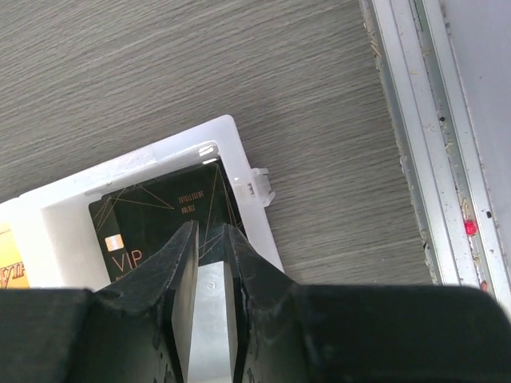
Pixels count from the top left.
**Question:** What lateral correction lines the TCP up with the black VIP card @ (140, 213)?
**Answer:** 3.5 cm to the left

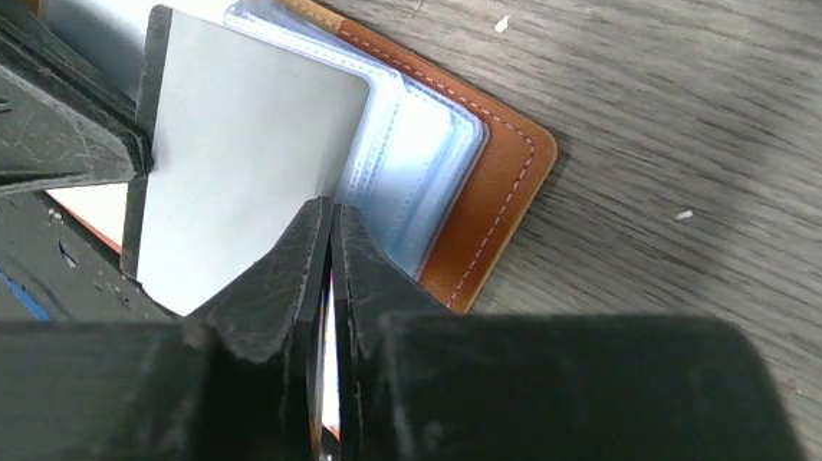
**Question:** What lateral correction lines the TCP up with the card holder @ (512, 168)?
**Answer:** 3.8 cm to the right

